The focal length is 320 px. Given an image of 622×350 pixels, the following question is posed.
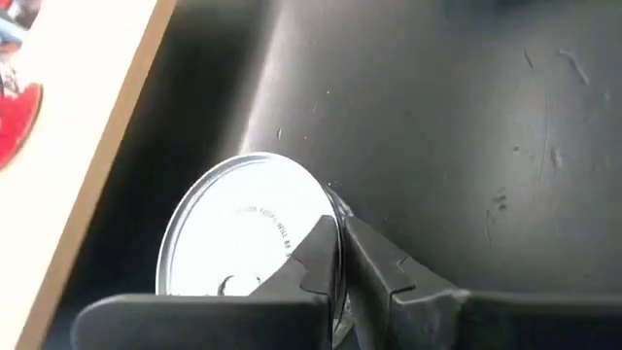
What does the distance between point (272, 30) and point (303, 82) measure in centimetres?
3.9

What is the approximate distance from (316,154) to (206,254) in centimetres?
6.2

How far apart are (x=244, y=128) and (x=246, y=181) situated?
3.6 cm

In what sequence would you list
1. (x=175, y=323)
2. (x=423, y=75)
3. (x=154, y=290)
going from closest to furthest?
1. (x=175, y=323)
2. (x=423, y=75)
3. (x=154, y=290)

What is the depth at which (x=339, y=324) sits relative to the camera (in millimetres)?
104

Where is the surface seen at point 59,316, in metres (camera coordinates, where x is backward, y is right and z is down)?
(-0.191, -0.156, 0.085)

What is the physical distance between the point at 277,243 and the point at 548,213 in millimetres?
86

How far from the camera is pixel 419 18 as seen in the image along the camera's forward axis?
4.76 inches

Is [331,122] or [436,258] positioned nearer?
[436,258]

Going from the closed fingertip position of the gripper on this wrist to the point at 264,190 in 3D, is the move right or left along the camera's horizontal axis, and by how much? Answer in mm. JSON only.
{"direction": "left", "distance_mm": 29}

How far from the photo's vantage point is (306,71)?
14.2cm

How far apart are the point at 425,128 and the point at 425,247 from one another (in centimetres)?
4.1

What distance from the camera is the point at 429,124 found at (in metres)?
0.110

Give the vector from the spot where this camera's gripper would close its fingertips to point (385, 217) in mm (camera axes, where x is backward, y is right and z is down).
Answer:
(-1, 15, -5)

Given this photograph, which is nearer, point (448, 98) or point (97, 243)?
point (448, 98)

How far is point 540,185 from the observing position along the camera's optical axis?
0.091m

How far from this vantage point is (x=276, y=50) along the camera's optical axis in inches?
6.04

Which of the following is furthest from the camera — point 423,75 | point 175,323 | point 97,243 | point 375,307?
point 97,243

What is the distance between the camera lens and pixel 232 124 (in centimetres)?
15.6

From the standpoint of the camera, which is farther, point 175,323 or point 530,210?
point 530,210

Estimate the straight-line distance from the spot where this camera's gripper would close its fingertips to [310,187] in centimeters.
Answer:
1.9

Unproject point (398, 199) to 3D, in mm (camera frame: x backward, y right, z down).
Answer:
(-110, 30, 8)

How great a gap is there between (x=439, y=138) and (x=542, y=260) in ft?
0.153

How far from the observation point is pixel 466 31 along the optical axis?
11.1 centimetres

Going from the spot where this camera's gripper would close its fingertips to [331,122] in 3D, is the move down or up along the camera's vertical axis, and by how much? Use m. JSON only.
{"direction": "up", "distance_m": 0.042}

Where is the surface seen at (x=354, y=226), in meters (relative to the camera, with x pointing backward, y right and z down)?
(-0.095, 0.012, 0.014)

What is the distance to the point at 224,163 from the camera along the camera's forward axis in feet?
0.432
